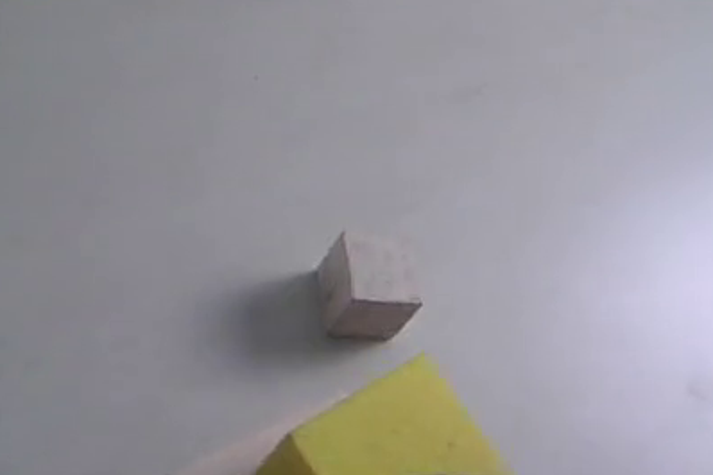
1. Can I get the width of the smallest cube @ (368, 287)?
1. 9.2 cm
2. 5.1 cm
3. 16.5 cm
2
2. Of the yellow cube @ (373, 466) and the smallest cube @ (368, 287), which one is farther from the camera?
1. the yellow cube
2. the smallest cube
2
